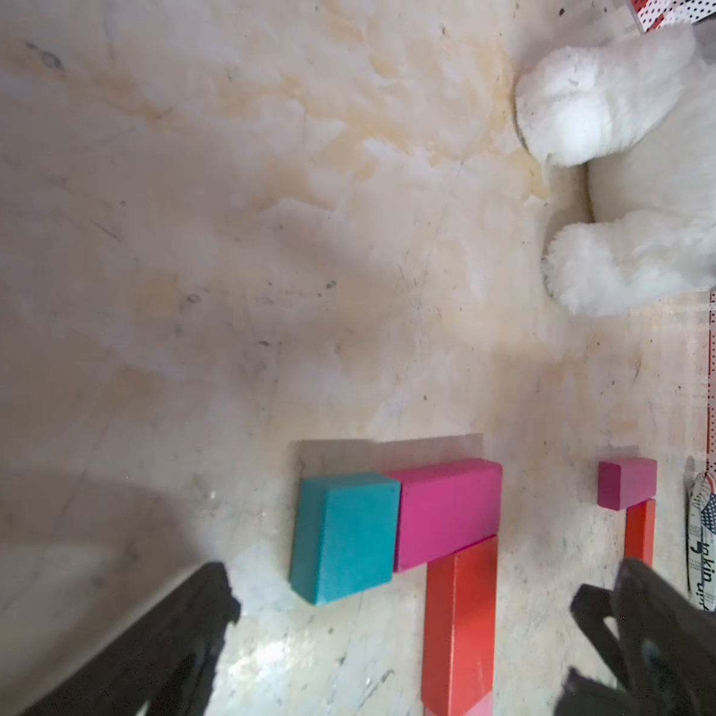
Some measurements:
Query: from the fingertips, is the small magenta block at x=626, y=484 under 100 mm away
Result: No
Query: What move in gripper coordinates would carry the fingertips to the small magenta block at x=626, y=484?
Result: 150 mm to the right / 120 mm down / 155 mm forward
